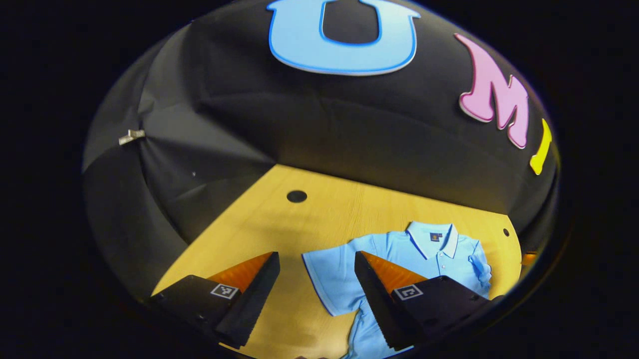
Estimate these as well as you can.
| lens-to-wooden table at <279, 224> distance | 34.7 cm. |
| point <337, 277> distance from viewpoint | 23.9 cm. |
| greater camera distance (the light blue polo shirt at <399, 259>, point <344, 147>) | Point <344, 147>. |
